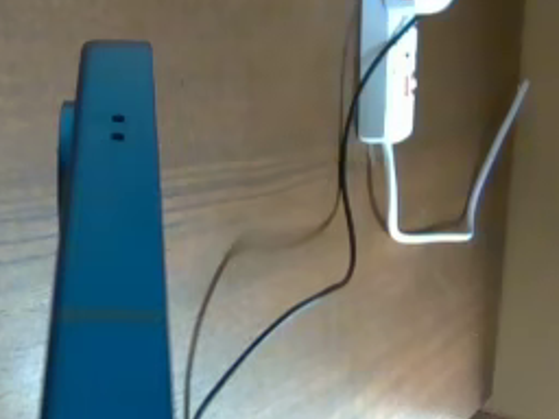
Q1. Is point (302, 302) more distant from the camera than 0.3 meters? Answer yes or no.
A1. yes

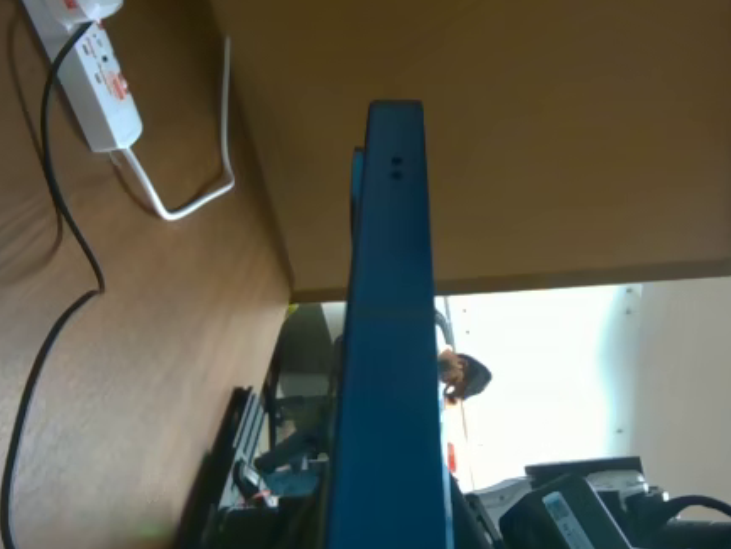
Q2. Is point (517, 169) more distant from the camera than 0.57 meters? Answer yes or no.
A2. yes

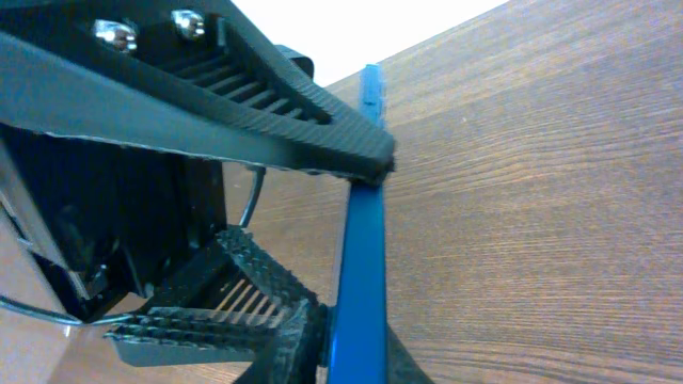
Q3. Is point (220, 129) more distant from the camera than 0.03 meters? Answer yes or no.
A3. yes

